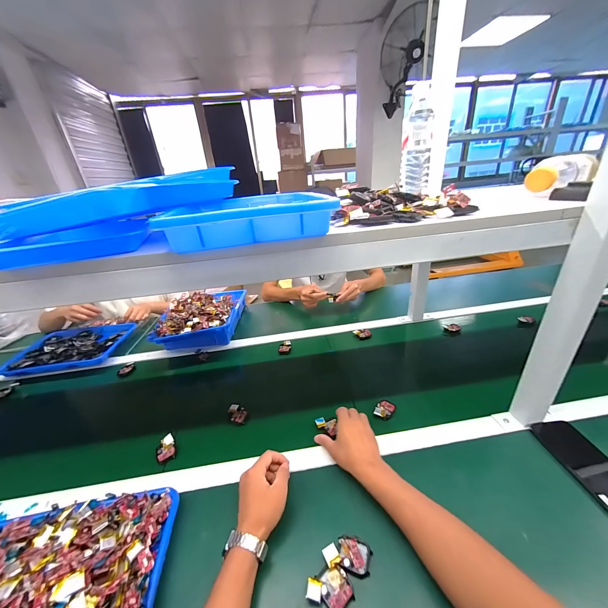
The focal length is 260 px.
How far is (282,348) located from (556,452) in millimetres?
631

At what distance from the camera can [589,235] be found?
366 mm

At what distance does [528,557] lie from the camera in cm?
35.4

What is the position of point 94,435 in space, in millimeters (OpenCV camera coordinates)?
(-679, 426, 835)

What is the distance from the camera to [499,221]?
0.386m

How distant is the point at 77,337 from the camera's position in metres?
0.905

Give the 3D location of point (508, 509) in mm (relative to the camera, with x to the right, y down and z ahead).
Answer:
(307, 310, 387)

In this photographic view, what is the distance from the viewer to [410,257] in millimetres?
373

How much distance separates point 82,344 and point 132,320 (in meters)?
0.159

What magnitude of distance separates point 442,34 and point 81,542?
115.6cm

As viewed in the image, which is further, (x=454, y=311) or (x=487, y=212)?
(x=454, y=311)

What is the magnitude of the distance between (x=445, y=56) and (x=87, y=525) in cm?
113.0

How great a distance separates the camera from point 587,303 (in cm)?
39.8

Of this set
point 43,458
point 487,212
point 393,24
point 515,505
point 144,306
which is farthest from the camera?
point 393,24

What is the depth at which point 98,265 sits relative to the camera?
320 millimetres

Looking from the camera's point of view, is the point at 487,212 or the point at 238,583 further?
the point at 487,212

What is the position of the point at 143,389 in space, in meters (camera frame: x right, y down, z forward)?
(-0.616, 0.331, 0.990)

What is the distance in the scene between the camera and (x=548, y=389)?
0.464m

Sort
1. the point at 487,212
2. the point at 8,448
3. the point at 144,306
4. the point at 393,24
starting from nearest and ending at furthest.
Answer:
the point at 487,212 < the point at 8,448 < the point at 144,306 < the point at 393,24

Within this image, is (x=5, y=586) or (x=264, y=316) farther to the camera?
(x=264, y=316)

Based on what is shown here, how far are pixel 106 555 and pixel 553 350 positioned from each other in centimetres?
74.4

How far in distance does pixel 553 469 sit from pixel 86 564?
0.709 m

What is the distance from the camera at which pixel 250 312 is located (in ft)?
3.511
